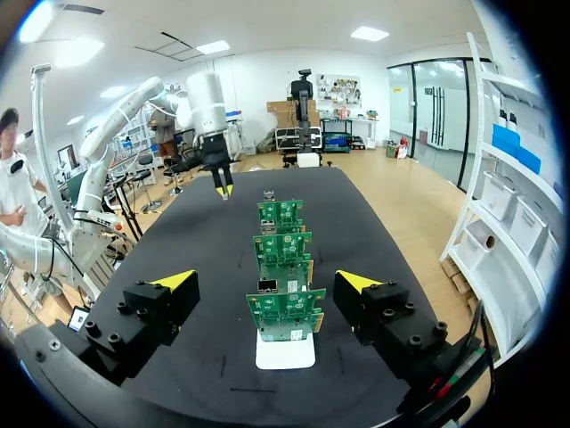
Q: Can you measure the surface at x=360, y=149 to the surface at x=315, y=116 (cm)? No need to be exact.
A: 150 centimeters
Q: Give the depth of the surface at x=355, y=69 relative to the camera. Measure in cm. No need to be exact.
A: 320 centimeters
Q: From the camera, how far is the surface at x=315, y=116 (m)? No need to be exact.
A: 3.10 meters
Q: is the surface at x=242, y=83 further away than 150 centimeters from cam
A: yes
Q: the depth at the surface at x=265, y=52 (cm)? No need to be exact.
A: 310 centimeters
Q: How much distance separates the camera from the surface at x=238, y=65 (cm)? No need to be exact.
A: 326 centimeters
